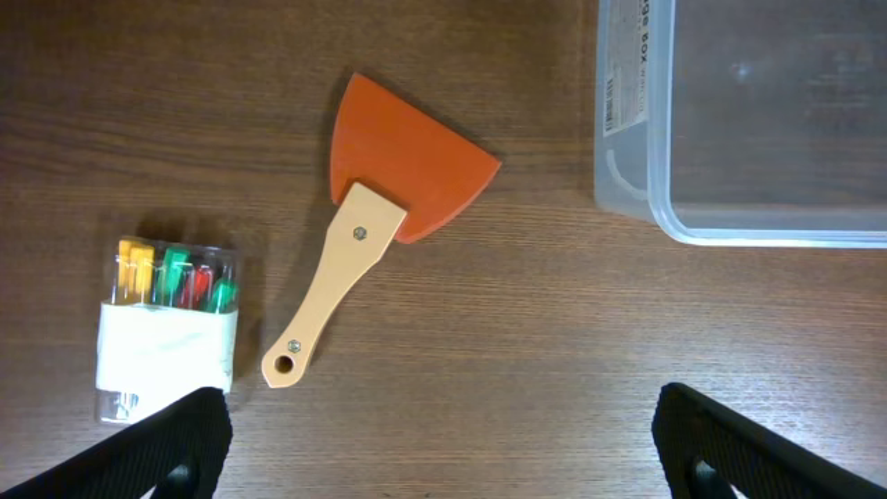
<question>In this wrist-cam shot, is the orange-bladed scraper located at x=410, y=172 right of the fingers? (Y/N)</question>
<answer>N</answer>
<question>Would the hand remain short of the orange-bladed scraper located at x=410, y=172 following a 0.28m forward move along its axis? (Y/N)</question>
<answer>N</answer>
